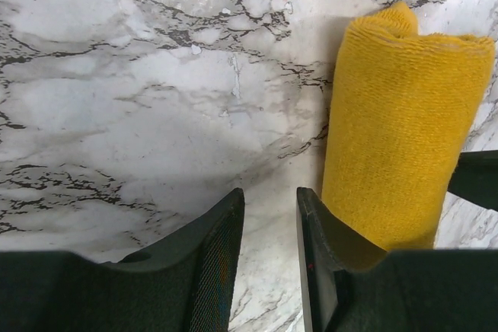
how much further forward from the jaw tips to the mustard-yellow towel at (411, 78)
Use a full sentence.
The forward offset of the mustard-yellow towel at (411, 78) from the gripper's fingertips along the approach axis is 1.8 cm.
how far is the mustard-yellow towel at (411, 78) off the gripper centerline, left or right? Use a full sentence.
Relative to the jaws, the side-to-side position of the mustard-yellow towel at (411, 78) is 5.4 cm to the right.
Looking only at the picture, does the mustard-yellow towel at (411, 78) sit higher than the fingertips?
Yes.
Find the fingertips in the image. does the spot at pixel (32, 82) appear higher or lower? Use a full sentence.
The spot at pixel (32, 82) is higher in the image.
